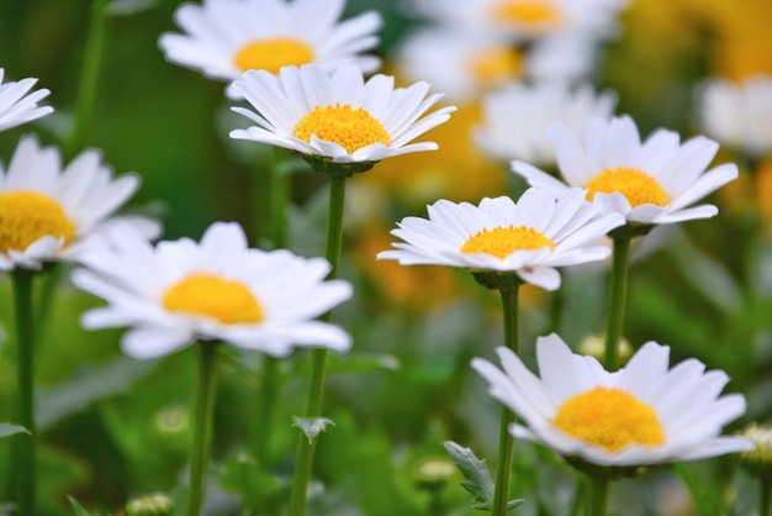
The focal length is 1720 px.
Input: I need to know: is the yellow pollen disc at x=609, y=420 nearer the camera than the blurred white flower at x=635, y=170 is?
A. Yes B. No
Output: A
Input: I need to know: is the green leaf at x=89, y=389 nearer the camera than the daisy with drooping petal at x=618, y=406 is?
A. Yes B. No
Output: B
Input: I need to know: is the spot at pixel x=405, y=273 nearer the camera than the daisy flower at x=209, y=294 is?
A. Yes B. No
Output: B
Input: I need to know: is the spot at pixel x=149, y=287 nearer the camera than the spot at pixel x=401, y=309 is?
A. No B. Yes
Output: B
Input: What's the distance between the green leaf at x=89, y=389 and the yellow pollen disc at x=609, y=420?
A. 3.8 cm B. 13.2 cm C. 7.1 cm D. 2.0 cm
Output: B
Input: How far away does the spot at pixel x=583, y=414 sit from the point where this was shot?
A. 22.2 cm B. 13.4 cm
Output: A
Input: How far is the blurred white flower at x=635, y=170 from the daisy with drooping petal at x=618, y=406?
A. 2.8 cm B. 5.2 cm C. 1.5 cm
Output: B
